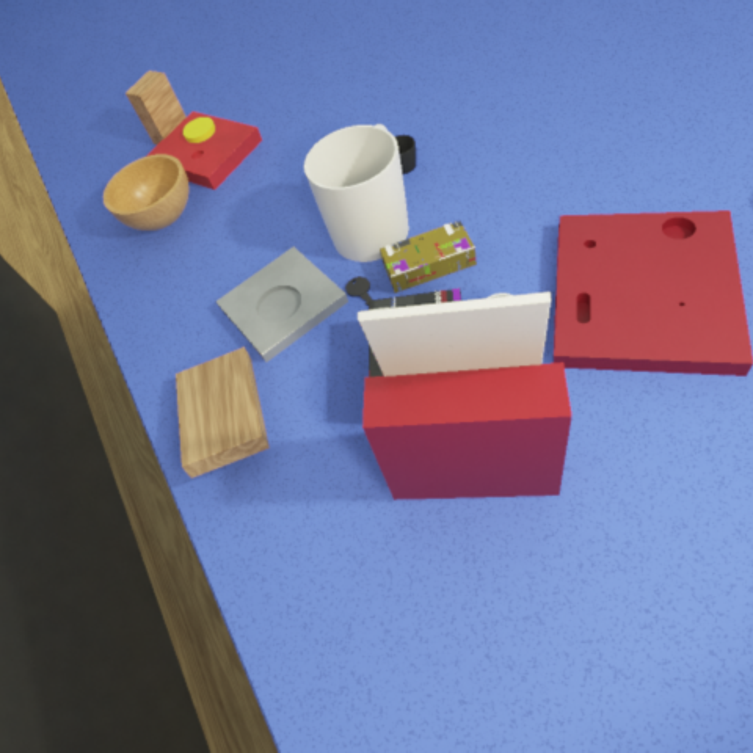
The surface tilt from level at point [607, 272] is 0°.
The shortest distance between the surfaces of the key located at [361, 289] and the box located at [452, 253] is 0.7 inches.
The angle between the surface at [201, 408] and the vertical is 80°.
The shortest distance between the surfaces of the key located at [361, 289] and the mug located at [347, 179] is 0.8 inches.
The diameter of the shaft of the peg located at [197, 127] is 1.5 inches.
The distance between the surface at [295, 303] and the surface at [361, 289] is 2.5 inches.
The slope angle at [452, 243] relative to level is 1°.
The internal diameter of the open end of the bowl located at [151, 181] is 3.5 inches.
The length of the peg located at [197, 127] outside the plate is 0.3 inches.
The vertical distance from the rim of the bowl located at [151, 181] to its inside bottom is 1.7 inches.
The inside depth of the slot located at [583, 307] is 0.5 inches.
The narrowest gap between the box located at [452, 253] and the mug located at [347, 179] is 0.3 inches.
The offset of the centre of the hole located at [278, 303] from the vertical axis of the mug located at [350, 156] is 4.8 inches.
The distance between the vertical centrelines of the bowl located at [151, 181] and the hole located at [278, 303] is 9.5 inches.
